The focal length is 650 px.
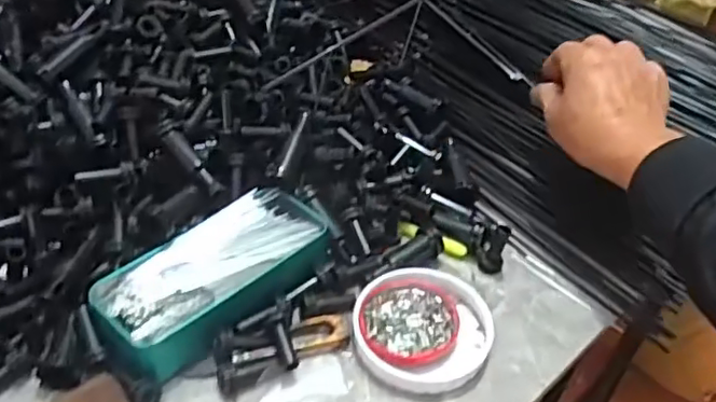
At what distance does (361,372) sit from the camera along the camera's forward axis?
41.0 centimetres

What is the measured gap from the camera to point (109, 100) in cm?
47.9

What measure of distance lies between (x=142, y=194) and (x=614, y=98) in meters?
0.333

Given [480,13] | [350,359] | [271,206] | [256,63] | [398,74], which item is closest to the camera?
[350,359]

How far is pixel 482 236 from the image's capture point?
19.02 inches

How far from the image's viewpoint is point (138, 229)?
1.438ft

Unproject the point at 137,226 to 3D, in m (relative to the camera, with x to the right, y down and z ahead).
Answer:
(-0.148, 0.017, 0.439)

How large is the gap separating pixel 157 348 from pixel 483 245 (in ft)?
0.788

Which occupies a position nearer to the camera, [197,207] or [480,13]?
[197,207]

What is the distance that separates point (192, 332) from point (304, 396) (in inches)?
3.07

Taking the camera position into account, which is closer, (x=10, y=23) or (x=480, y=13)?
(x=10, y=23)

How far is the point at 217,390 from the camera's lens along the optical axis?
0.394 meters

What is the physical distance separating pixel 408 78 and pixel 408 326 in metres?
0.276

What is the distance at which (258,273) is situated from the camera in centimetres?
41.8

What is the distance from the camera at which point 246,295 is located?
41.6 centimetres

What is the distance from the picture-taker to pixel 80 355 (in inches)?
15.45

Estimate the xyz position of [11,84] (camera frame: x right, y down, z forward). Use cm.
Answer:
(-24.9, -8.4, 47.3)

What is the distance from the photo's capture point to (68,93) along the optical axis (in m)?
0.483

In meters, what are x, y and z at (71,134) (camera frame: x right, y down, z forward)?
(-0.200, -0.047, 0.459)

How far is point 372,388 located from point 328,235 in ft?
0.385

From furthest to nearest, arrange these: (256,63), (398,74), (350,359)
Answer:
(398,74), (256,63), (350,359)

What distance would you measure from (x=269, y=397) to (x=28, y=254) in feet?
0.589

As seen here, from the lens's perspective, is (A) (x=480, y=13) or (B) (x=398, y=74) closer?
(B) (x=398, y=74)
